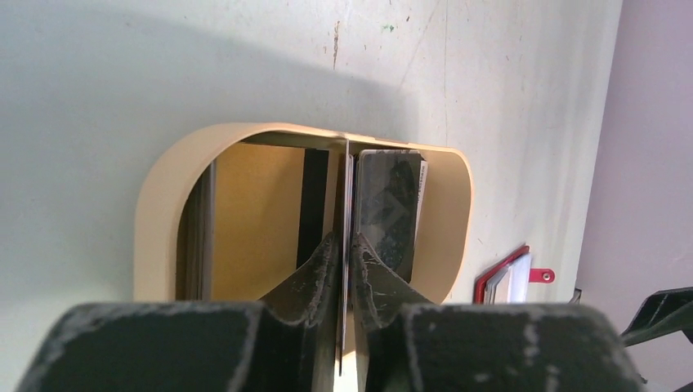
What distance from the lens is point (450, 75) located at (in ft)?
0.883

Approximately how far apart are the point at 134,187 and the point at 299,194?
5.9 cm

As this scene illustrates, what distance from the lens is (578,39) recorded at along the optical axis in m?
0.510

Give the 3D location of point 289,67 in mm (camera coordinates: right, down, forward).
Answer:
(-27, -61, 164)

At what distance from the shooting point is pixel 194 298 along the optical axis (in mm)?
113

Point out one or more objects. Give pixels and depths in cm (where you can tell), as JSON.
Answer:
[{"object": "dark card", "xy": [391, 204], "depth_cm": 18.9}, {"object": "tan tray", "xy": [159, 196], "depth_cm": 10.5}, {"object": "thin card", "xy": [347, 188]}]

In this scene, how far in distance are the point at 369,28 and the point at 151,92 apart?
125 millimetres

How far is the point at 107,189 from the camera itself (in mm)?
119

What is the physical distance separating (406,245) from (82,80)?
167 millimetres

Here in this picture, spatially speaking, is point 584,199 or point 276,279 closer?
point 276,279

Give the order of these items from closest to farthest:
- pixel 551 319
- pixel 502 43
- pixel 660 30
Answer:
1. pixel 551 319
2. pixel 502 43
3. pixel 660 30

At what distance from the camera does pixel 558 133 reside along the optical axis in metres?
0.511

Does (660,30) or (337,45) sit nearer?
(337,45)

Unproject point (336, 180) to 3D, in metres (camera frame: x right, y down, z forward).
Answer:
(-0.005, -0.007, 0.149)

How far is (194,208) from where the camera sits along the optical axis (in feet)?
0.360

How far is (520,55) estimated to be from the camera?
1.184ft

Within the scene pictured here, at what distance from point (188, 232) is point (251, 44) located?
0.281 ft

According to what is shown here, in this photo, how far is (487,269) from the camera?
15.36 inches
